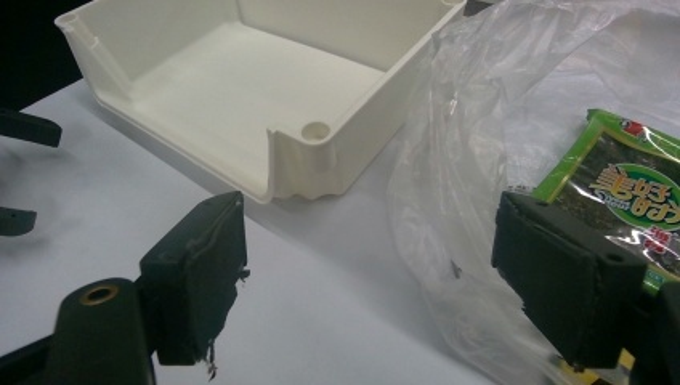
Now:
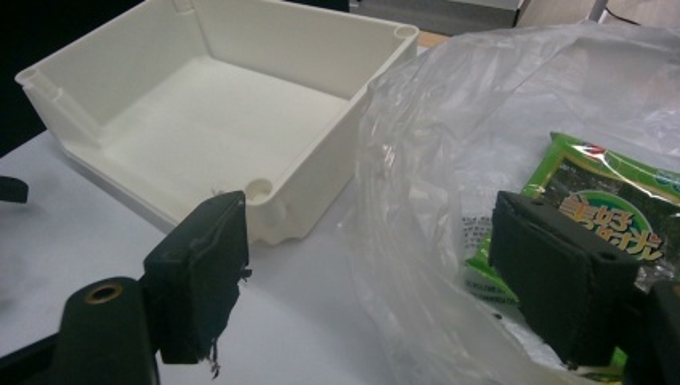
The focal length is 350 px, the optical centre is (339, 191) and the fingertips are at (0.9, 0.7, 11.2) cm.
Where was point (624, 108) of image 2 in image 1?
[665, 88]
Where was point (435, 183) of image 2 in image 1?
[492, 135]
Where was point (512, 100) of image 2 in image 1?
[548, 79]
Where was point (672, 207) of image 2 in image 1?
out of view
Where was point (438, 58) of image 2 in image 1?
[501, 14]
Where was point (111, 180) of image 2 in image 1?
[147, 130]
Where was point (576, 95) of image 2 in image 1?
[618, 73]
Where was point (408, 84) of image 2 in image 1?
[472, 36]
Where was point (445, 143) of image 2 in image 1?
[502, 98]
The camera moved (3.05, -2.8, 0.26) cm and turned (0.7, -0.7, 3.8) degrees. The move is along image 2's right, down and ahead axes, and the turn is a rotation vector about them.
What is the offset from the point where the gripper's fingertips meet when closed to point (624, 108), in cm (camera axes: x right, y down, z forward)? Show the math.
Same point in image 1: (665, 88)
Lens distortion: small
With the camera's turn undone = (665, 88) rotated by (-0.7, 0.7, -3.8) degrees = (664, 70)
Disparity in x = 664 - 624 = 40 px
Pixels from centre = 664 - 339 = 325 px
Depth = (focal length * move right - pixels from centre * move ahead) / disparity = (350 * 3.05 - 325 * 0.26) / 40 = (1067.5 - 84.5) / 40 = 983 / 40 = 24.6 cm
Right of the camera: about 20.3 cm
Down from the camera: about -6.0 cm
Offset = (right, down, depth) - fingertips = (20.3, -6.0, 24.6) - (0.9, 0.7, 11.2) = (19.4, -6.7, 13.4) cm
Between the fingers? no
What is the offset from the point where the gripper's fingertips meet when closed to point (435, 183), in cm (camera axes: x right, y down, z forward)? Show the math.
Same point in image 1: (492, 135)
Lens distortion: small
With the camera's turn undone = (492, 135) rotated by (-0.7, 0.7, -3.8) degrees = (493, 129)
Disparity in x = 493 - 435 = 58 px
Pixels from centre = 493 - 339 = 154 px
Depth = (focal length * move right - pixels from centre * move ahead) / disparity = (350 * 3.05 - 154 * 0.26) / 58 = (1067.5 - 40.04) / 58 = 1027.46 / 58 = 17.7 cm
Right of the camera = (x - centre x) * depth / focal length = (435 - 339) * 17.7 / 350 = 4.9 cm
Down from the camera = (y - centre y) * depth / focal length = (183 - 191) * 17.7 / 350 = -0.4 cm
Offset = (right, down, depth) - fingertips = (4.9, -0.4, 17.7) - (0.9, 0.7, 11.2) = (4.0, -1.1, 6.5) cm
Between the fingers? no
